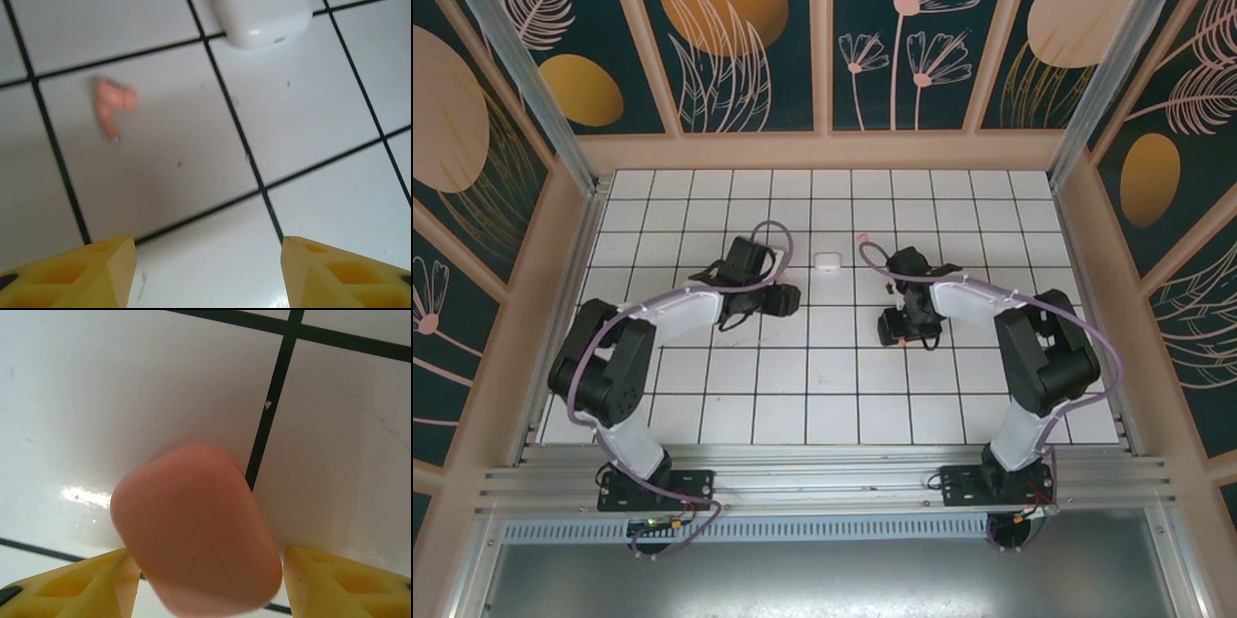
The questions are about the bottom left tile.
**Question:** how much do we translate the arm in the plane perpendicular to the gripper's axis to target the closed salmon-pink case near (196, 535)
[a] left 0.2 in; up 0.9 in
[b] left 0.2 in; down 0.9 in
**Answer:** [a]

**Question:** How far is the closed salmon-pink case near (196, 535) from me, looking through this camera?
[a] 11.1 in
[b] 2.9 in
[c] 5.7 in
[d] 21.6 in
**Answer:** [b]

